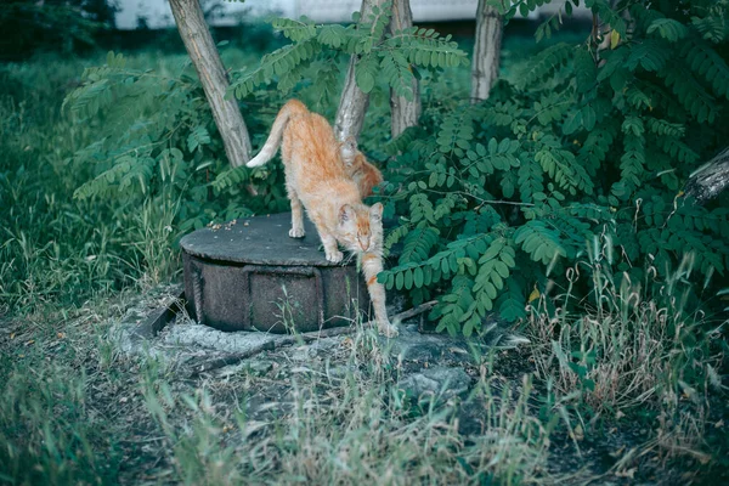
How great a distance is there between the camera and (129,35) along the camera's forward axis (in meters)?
13.3

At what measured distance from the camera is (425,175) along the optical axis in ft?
15.9

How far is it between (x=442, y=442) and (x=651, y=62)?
2.64 meters

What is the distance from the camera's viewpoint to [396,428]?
3.22 meters

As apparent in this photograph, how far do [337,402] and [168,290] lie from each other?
2.39 meters

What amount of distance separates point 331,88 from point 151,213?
187 centimetres

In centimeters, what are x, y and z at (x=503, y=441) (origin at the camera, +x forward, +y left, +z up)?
(278, -57, -81)

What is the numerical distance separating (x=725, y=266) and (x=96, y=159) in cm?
482

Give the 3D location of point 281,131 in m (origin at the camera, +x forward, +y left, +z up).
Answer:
(5.17, 0.63, 0.84)

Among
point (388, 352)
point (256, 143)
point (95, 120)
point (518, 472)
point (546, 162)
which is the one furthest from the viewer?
point (95, 120)

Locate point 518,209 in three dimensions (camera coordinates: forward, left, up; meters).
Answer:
(5.00, -1.12, 0.24)

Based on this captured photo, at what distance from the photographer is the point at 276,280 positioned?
14.0 ft

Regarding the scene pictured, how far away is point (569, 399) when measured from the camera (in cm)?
341

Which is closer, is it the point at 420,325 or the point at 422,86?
the point at 420,325

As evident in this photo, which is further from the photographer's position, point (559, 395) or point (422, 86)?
point (422, 86)

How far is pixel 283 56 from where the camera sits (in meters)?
4.63

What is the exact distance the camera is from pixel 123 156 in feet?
18.5

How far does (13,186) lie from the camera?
631 cm

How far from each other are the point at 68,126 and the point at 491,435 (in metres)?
6.72

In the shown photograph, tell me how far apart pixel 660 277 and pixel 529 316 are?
815 millimetres

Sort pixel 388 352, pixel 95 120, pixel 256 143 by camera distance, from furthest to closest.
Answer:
1. pixel 95 120
2. pixel 256 143
3. pixel 388 352

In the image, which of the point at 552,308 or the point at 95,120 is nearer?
the point at 552,308

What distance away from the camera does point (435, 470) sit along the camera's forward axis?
115 inches
